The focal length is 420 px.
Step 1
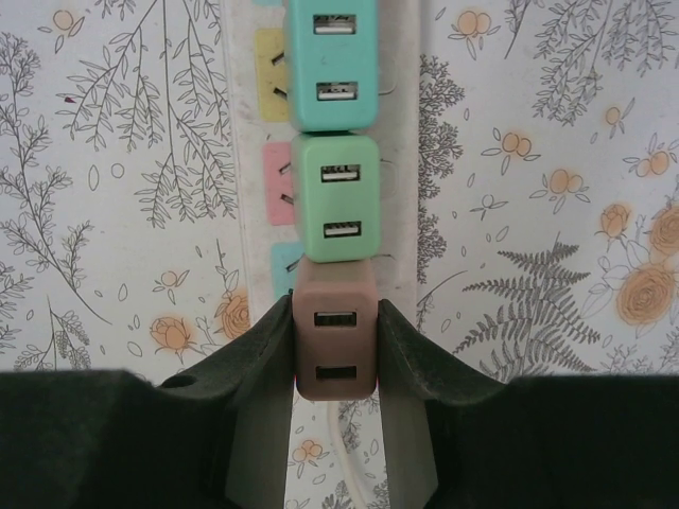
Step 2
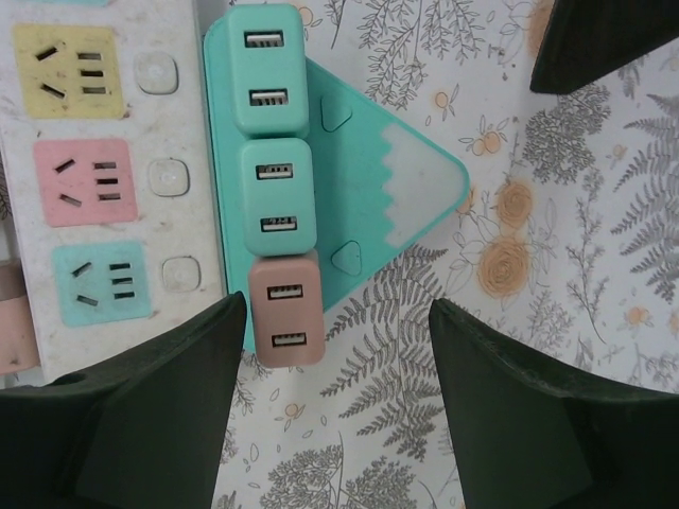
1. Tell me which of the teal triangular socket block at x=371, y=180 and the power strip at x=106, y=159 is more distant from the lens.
the teal triangular socket block
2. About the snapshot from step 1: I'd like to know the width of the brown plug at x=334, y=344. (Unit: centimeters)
around 2.1 centimetres
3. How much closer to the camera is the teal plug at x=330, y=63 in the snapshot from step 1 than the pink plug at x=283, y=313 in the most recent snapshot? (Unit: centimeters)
2.7 centimetres
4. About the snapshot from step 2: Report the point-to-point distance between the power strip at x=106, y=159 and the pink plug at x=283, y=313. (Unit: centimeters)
around 9.7 centimetres
